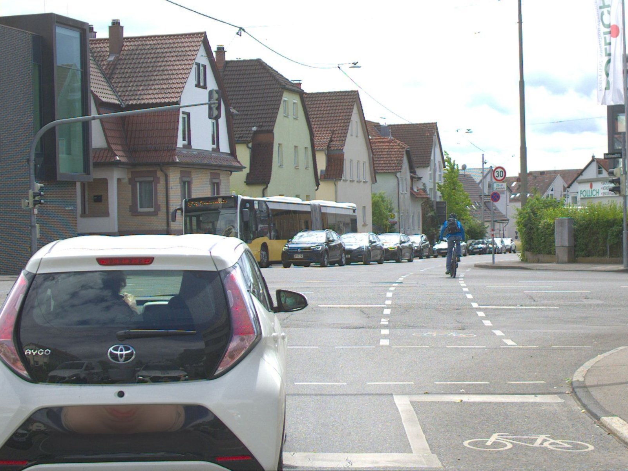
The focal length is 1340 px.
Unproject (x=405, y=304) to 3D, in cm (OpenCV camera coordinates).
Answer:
(168, 127, 2479)

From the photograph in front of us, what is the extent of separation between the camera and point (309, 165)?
78.9m

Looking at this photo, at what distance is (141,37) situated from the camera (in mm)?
65192

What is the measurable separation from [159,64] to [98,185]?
6.54 m

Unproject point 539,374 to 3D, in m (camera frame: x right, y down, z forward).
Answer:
(2.34, 1.44, 13.94)

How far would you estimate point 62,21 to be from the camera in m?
50.4

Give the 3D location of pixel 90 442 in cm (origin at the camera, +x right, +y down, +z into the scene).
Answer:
(-108, 100, 654)

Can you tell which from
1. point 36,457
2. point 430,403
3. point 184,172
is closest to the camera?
point 36,457

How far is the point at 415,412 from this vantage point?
36.5ft

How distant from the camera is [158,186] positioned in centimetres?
6146

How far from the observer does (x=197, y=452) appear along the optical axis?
639 cm

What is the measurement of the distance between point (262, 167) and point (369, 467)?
2584 inches

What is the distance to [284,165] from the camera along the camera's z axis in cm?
7420

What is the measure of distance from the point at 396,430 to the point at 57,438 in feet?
13.6

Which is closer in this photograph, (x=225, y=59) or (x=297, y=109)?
(x=225, y=59)

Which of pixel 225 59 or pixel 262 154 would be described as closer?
pixel 225 59

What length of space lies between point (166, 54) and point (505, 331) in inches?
1814

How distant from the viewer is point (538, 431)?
10168mm

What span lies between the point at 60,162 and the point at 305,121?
29.5 metres

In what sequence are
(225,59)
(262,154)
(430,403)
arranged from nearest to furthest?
(430,403), (225,59), (262,154)

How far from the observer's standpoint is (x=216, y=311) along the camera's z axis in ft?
21.7

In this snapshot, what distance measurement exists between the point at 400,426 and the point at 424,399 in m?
1.69

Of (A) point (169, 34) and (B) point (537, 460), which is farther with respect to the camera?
(A) point (169, 34)
